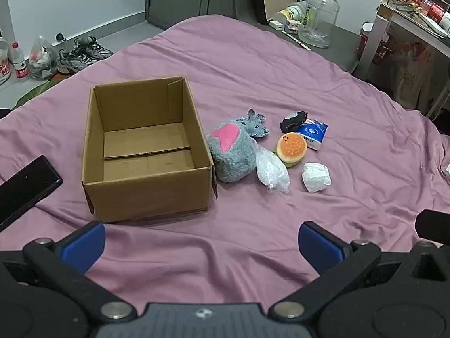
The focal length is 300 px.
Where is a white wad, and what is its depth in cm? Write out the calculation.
Pixel: (315, 177)
Endpoints: (312, 162), (319, 191)
Size in the image = √((319 - 312)² + (191 - 162)²) = 30 px
Actual size ≈ 4.6 cm
Depth = focal length · actual size / size in the image = 300 · 4.6 / 30 = 46.0 cm
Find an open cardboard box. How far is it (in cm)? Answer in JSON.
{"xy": [146, 150], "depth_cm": 47.1}
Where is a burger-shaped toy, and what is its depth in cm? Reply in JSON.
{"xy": [291, 148], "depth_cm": 46.1}
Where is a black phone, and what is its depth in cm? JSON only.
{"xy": [18, 190], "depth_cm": 40.1}
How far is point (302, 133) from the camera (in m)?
0.495
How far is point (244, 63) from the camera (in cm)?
68.3
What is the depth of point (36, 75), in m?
1.271
